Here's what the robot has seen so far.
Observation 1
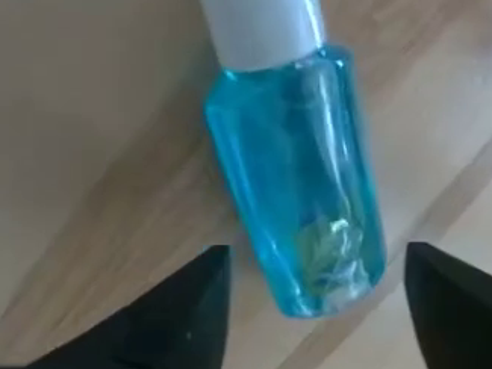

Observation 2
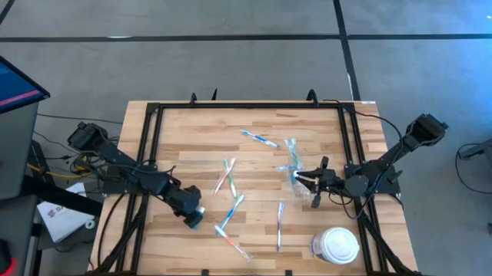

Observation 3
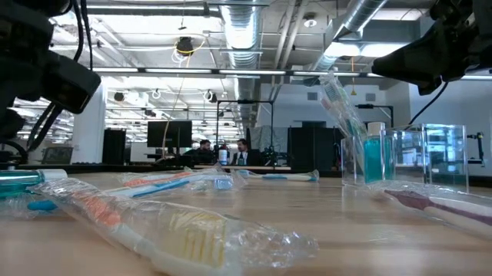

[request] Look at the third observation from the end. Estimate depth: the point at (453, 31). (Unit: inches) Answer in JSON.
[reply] {"answer_in": 5.3}
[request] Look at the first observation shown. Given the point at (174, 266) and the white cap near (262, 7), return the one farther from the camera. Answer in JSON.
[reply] {"answer": "point at (174, 266)"}
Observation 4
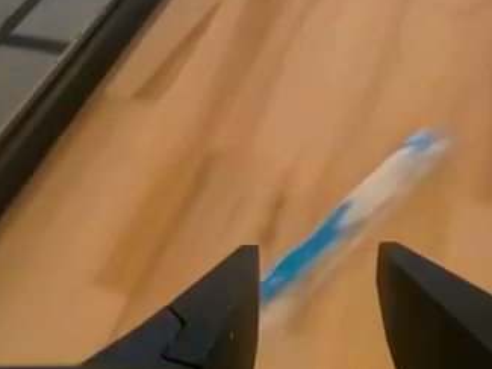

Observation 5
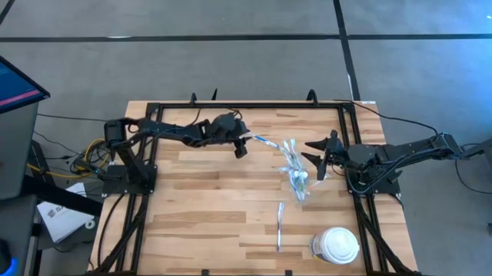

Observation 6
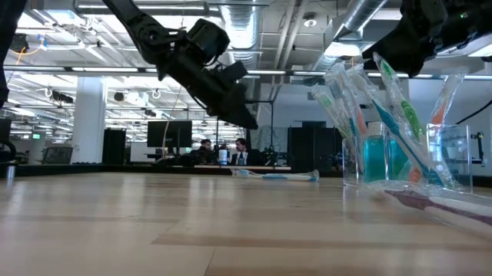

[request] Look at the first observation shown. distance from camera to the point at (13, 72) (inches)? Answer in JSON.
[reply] {"answer_in": 3.8}
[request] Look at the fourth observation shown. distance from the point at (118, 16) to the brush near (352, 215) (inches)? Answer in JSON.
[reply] {"answer_in": 8.7}
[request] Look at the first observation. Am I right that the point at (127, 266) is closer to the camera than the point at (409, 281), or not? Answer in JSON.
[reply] {"answer": false}
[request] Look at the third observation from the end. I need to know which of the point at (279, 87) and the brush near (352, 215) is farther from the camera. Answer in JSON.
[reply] {"answer": "point at (279, 87)"}
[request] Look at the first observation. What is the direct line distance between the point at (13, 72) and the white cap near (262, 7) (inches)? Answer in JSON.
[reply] {"answer_in": 2.0}
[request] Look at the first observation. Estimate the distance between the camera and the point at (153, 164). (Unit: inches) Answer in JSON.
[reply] {"answer_in": 4.6}
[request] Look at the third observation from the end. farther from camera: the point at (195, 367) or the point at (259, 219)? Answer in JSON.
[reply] {"answer": "point at (259, 219)"}
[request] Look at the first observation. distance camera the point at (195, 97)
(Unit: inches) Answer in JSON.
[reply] {"answer_in": 4.5}
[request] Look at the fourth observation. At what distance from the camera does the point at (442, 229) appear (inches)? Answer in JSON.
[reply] {"answer_in": 8.8}
